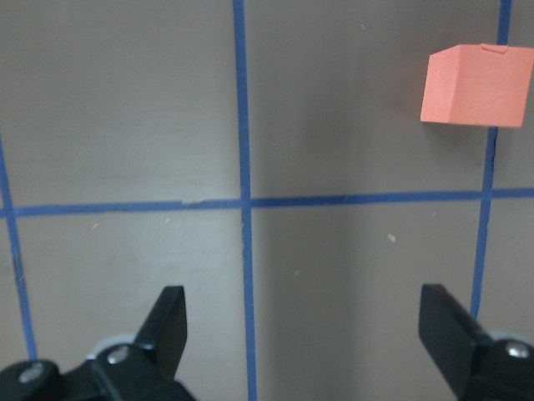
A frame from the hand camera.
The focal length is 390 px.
Input: What advance is still needed to bring the fingertips level with the orange block at [477, 83], in cm?
Output: 16.9
Input: How far should you strafe to line up with the orange block at [477, 83], in cm? Use signs: + is right.
Output: 14.3
Input: Determine, in the wrist camera frame, whether the TCP must shift up or down to point straight at the orange block at [477, 83].
Output: up
